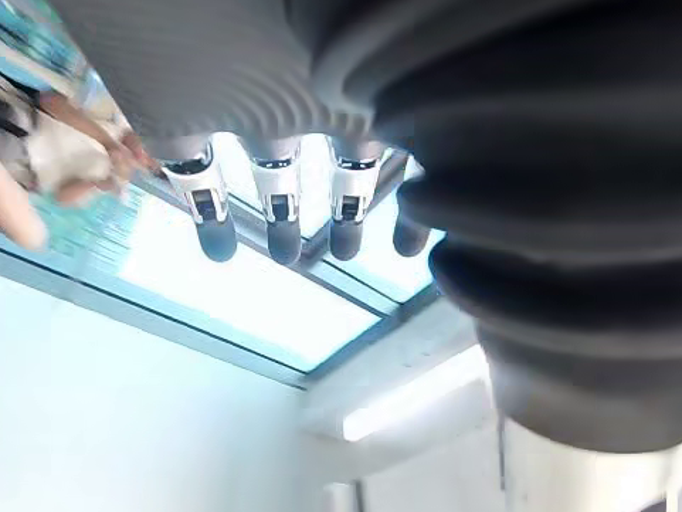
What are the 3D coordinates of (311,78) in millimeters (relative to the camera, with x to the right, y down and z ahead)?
(-6, -34, 86)

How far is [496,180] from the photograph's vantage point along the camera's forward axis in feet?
0.209

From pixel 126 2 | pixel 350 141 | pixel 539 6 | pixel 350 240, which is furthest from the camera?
pixel 350 240

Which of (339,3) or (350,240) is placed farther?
(350,240)

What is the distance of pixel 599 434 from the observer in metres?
0.083

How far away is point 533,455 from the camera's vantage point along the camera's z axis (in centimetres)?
9.8

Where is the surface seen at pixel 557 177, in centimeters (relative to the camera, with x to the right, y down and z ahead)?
(2.9, -1.0, 5.9)

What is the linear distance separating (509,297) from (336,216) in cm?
12.3

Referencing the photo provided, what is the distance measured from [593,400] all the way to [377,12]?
0.073 meters

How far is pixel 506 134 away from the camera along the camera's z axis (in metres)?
0.059

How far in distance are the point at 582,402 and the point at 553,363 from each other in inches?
0.50

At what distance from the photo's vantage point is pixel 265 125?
0.340ft

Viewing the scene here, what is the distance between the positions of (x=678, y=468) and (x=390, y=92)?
0.098 m

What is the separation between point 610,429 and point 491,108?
65 millimetres

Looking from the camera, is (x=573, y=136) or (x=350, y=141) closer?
(x=573, y=136)

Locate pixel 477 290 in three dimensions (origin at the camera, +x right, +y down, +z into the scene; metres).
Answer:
(0.024, 0.006, 0.076)

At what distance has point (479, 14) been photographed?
0.053m

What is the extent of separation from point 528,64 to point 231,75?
0.058 meters

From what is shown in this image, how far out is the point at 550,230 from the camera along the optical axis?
0.061 meters

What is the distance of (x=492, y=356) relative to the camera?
88mm

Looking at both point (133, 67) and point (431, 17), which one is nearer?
point (431, 17)

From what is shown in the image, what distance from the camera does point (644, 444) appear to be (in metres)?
0.081

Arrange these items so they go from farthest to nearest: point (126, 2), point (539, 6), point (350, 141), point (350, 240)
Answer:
point (350, 240) → point (350, 141) → point (126, 2) → point (539, 6)
